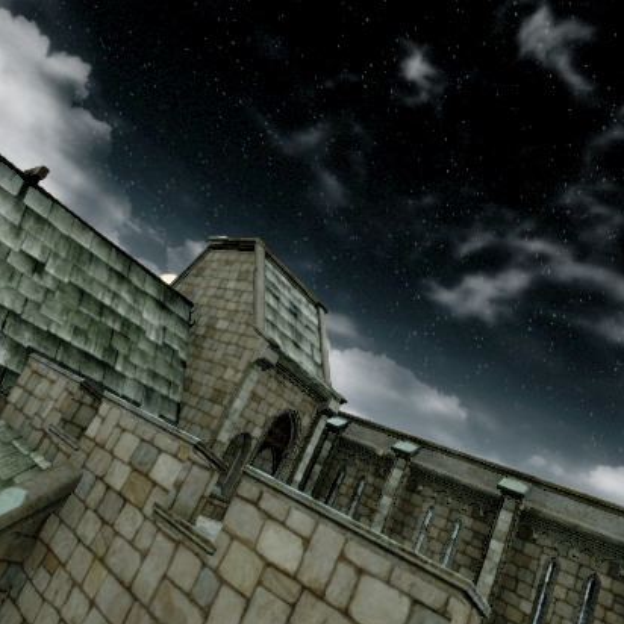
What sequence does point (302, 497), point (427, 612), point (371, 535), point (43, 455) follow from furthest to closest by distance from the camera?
1. point (43, 455)
2. point (302, 497)
3. point (371, 535)
4. point (427, 612)

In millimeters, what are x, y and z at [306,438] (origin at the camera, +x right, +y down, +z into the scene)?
(-249, 4136, 15753)

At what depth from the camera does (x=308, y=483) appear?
19.2 metres

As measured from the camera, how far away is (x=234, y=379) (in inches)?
528

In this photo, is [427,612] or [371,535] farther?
[371,535]

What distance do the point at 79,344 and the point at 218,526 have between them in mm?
5915

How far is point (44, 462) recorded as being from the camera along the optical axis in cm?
696

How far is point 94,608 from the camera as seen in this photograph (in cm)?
513

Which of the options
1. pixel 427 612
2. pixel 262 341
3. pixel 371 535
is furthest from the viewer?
pixel 262 341

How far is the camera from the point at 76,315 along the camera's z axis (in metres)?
11.7

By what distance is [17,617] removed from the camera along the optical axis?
222 inches

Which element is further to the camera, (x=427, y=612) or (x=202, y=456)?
(x=202, y=456)

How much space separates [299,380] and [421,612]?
37.2ft

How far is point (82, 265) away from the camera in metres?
12.4

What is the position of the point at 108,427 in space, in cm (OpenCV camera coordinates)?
(-293, 167, 665)

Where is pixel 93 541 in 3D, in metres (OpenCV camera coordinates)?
(-2.69, 2.81, 5.66)

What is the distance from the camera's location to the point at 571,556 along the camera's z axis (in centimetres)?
1445

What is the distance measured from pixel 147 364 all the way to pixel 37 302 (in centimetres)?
355

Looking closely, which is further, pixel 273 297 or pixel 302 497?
pixel 273 297

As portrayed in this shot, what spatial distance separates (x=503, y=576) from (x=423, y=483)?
11.6ft

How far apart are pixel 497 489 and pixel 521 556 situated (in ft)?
6.33

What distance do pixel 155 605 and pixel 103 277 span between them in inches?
394

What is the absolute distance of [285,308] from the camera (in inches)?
643
